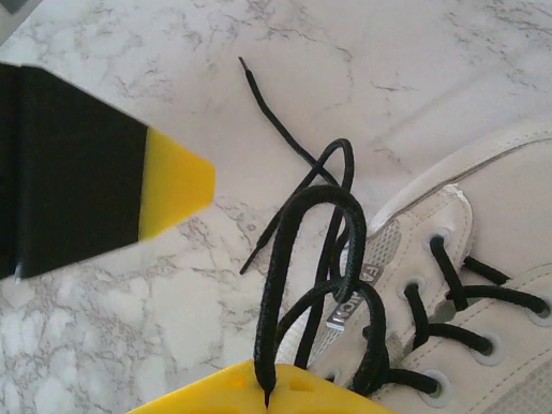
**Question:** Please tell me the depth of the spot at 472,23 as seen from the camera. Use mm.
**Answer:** 234mm

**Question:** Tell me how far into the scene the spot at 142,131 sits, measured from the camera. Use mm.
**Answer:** 123mm

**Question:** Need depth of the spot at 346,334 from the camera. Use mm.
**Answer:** 120mm

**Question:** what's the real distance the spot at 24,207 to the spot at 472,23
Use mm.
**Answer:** 235mm

